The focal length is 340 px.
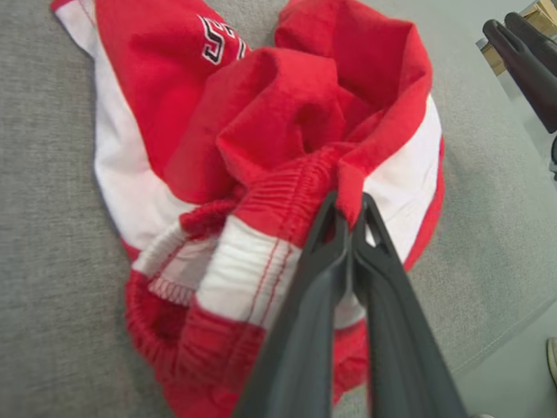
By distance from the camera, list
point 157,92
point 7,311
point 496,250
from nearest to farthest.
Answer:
1. point 7,311
2. point 157,92
3. point 496,250

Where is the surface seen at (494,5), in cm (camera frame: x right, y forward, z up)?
(60.8, 84.0, 58.0)

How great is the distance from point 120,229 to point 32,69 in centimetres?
7.0

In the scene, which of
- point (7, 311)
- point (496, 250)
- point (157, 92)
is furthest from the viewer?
point (496, 250)

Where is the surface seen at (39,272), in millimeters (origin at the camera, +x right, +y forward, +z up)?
(-76, 123, -20)

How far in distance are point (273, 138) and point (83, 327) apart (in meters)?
0.09

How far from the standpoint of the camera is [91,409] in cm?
12.0

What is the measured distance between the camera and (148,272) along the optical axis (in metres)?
0.13

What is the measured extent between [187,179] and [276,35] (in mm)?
116

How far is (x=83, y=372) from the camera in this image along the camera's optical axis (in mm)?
122

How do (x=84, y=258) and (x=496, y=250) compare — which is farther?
(x=496, y=250)

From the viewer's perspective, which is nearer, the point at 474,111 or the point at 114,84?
the point at 114,84

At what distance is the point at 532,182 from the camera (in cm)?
37.8

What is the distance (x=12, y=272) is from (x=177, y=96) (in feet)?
0.29

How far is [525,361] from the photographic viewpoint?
0.75 meters

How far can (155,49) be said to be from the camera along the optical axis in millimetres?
149

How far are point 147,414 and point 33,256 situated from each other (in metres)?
0.07

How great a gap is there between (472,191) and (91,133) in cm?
28.5

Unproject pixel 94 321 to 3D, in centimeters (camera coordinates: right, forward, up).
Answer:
(-6.1, 12.7, -3.8)

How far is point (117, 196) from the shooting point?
139 millimetres

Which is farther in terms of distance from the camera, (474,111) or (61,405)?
(474,111)

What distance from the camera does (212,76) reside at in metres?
0.16

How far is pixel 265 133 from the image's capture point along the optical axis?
137mm
